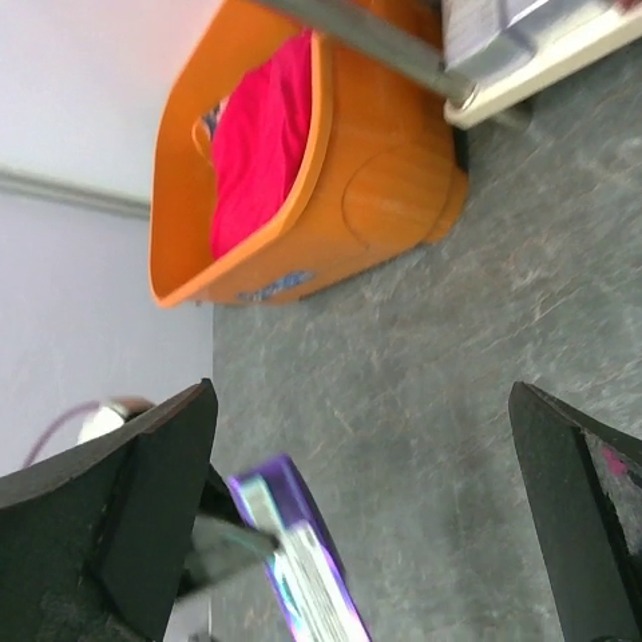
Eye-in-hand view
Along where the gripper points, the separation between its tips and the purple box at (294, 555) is 28 mm.
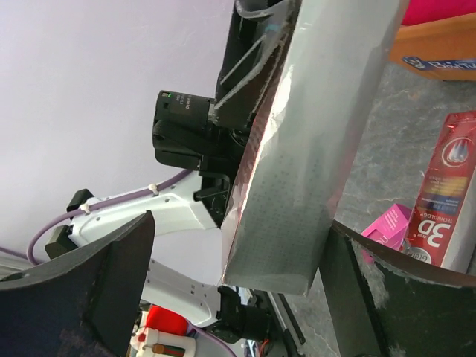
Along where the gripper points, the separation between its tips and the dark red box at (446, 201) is 105 mm.
